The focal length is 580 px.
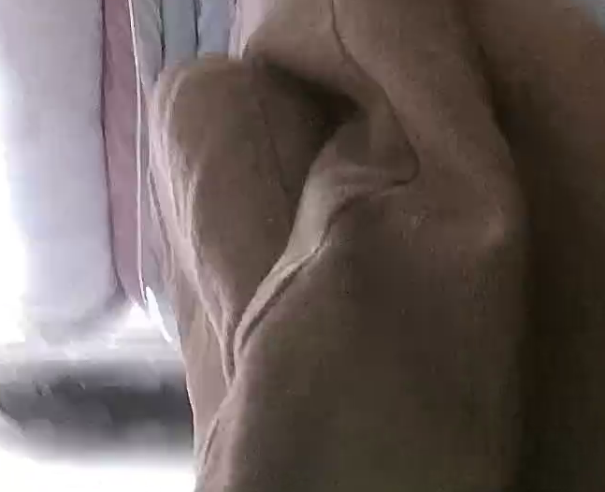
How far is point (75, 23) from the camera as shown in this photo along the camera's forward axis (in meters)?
0.67

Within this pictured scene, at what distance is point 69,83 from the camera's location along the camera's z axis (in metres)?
0.71

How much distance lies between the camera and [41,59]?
68.0cm

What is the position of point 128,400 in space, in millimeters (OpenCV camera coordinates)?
(-753, 667, 2378)

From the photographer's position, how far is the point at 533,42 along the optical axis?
165mm

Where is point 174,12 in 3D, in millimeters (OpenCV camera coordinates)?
(-138, -288, 655)

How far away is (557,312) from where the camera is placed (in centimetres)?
14.5

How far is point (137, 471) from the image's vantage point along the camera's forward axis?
2211 millimetres

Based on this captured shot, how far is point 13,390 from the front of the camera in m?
2.30

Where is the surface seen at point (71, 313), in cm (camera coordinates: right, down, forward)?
(-35.7, 9.9, 84.8)

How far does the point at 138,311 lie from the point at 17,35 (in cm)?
50.2

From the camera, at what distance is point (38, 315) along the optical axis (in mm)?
832

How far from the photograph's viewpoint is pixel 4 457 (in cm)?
215.9
